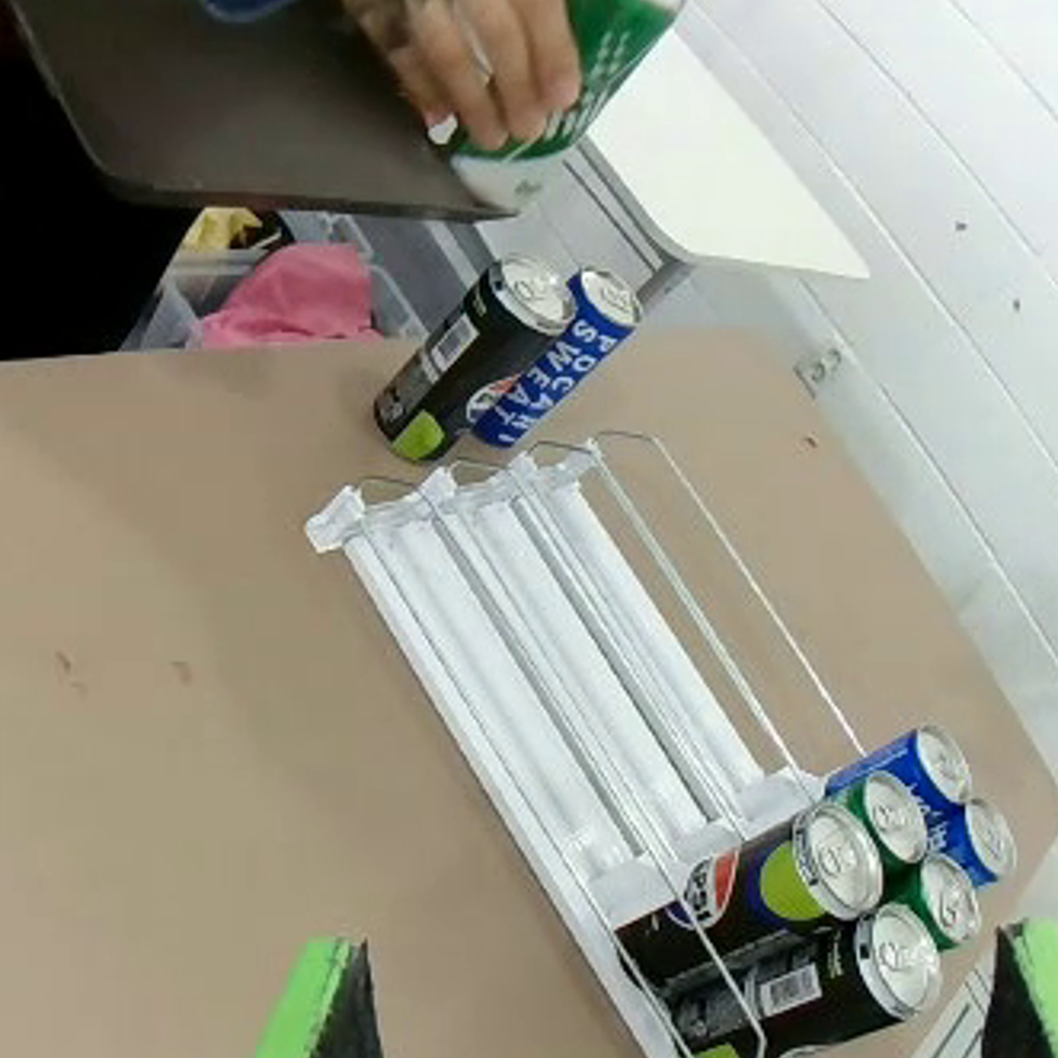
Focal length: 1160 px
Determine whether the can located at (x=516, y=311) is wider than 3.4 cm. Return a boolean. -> true
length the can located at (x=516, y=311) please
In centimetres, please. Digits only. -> 13.9
